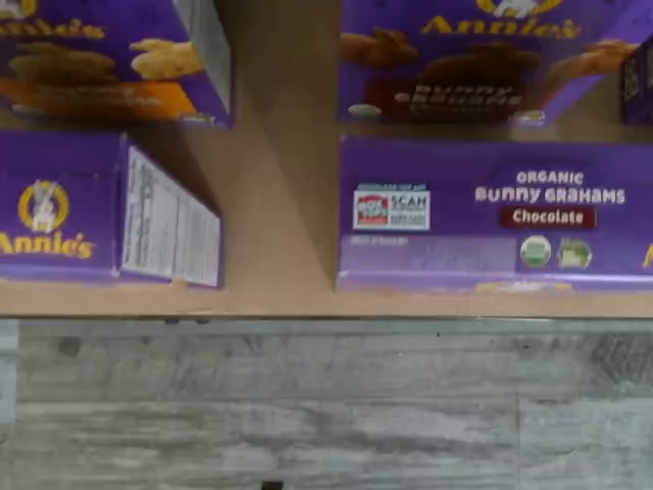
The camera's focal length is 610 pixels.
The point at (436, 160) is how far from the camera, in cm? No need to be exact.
About 20 centimeters.
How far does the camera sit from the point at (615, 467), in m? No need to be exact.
Estimated at 0.46 meters.
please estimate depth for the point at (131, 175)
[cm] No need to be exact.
Somewhere near 21 centimeters.
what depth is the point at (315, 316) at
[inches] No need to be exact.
Approximately 16 inches.
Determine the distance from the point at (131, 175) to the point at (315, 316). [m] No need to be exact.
Straight line: 0.22 meters.
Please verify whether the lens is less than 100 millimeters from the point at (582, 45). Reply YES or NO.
NO
